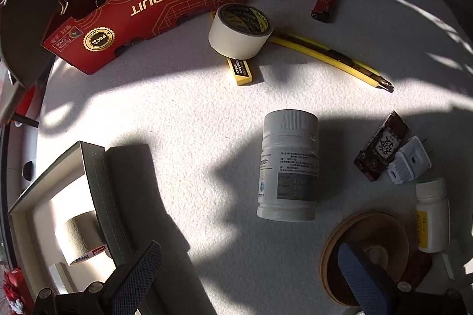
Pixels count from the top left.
What's the distance from my viewpoint to the large white bottle at pixel (288, 167)?
Roughly 122 millimetres.

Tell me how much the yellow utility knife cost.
Can't tell from the photo.

the large white bottle at pixel (288, 167) how wide
Something like 38 millimetres.

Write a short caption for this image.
A white bottle stands out among assorted items on a sunlit white surface.

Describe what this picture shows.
A gripper's dark fingers reach over a pale surface with a white bottle in the middle, surrounded by a tray, a round brown bowl, a smaller white bottle, a roll of tape, a yellow cutter and a red box, with strong sunlight and shadows across the scene.

